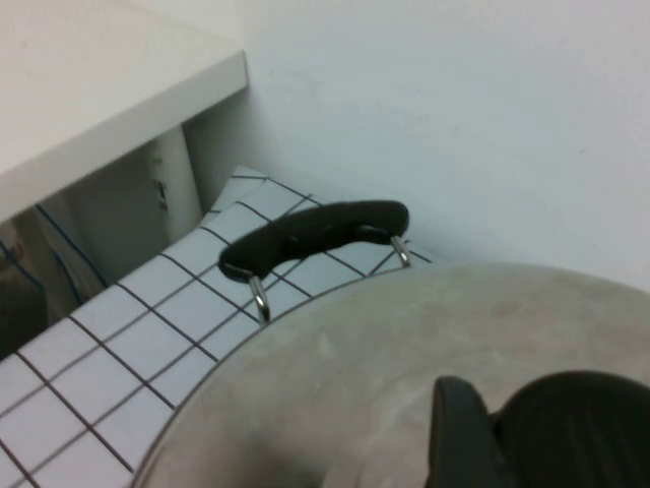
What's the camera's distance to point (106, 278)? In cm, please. It's about 71.4 cm away.
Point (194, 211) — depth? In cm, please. 59.4 cm from the camera.
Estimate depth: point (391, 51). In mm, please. Estimated at 400 mm.
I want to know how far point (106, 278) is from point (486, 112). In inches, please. The distance is about 19.6 in.
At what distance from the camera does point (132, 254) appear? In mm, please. About 650 mm from the camera.
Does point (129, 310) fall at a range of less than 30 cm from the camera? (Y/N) N
